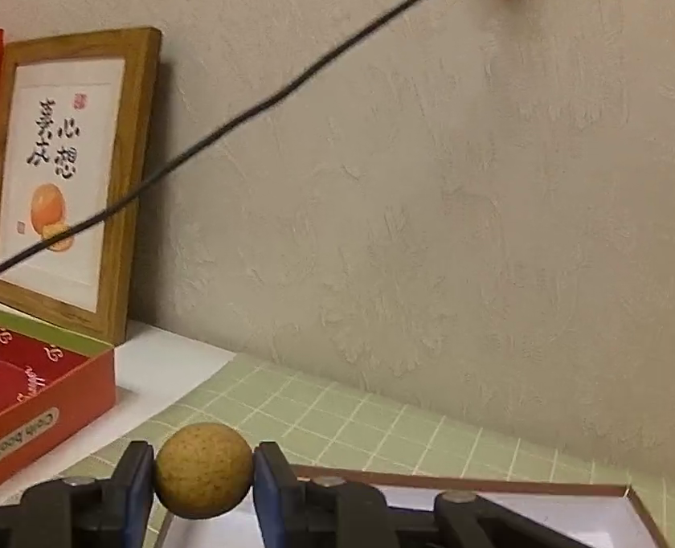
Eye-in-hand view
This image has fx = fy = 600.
Which is the closer of the two, the round tan fruit near (202,468) or the shallow white box near (651,529)?
A: the shallow white box B: the round tan fruit
B
I want to know how far the shallow white box near (651,529) is from the round tan fruit near (202,468).
A: 5.1 inches B: 14.1 inches C: 23.4 inches D: 8.5 inches
B
Could you estimate how far the spot at pixel (352,160) is from the camera?
A: 31.1 inches B: 21.5 inches
B
Give me the range from the camera to the spot at pixel (132,397).
A: 19.8 inches B: 12.4 inches C: 7.8 inches
A
What's the distance from my viewpoint to the green-gridded tabletop near (390,428)?
A: 19.7 inches B: 11.7 inches
A
If you stretched a string from the spot at pixel (668,96) straight to the green-gridded tabletop near (390,428), how long would it be?
A: 7.0 inches B: 14.6 inches C: 1.6 inches D: 3.3 inches
B
